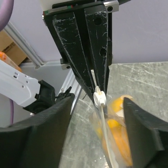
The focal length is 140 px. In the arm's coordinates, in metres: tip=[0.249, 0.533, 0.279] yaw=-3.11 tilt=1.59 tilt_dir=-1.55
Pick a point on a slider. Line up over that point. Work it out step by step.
Slider: at (99, 99)
Spot straight below the gripper: (97, 102)
Offset right in the image ≈ 0.003 m
Offset up in the image ≈ 0.002 m
Image right, in the arm's axes = (cos(yaw), sin(yaw)) = (cos(-3.11), sin(-3.11)) = (-1.000, -0.032)
Image up, in the arm's axes = (-sin(yaw), cos(yaw)) = (0.032, -1.000)
Move = offset right * image right + offset up * image up = 0.003 * (-1.000, -0.032) + 0.002 * (0.032, -1.000) = (-0.003, -0.002) m
Target = tip + move = (0.249, 0.533) + (-0.003, -0.002) = (0.246, 0.531) m
Length of the move = sqrt((-0.003)^2 + (-0.002)^2) = 0.004 m
Already lined up (within 0.02 m)? 0.004 < 0.02, so yes
